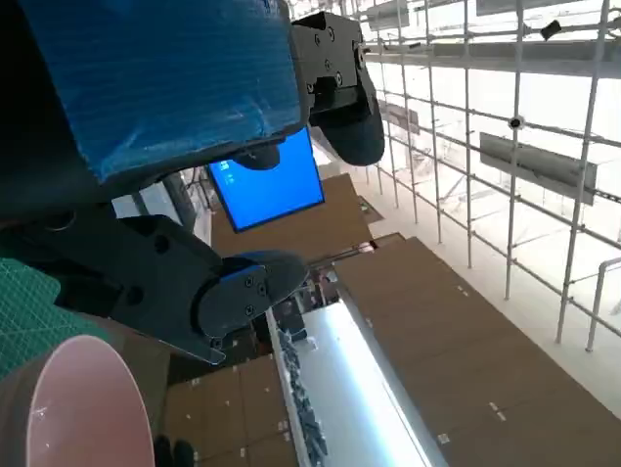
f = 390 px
farthest of the surface at x=558, y=442 and the surface at x=537, y=301 ... the surface at x=537, y=301
estimated depth of the surface at x=274, y=389 ... 2.43 meters
lens-to-surface at x=600, y=231 distance ... 2.81 meters
depth of the surface at x=289, y=413 ... 2.28 meters
the surface at x=547, y=311 range from camera ... 3.11 meters
the surface at x=560, y=435 z distance from camera ... 2.01 meters
Distance (the surface at x=558, y=442, the surface at x=537, y=301) ... 1.47 meters
distance from the surface at x=289, y=413 to the surface at x=560, y=435 ... 1.47 meters
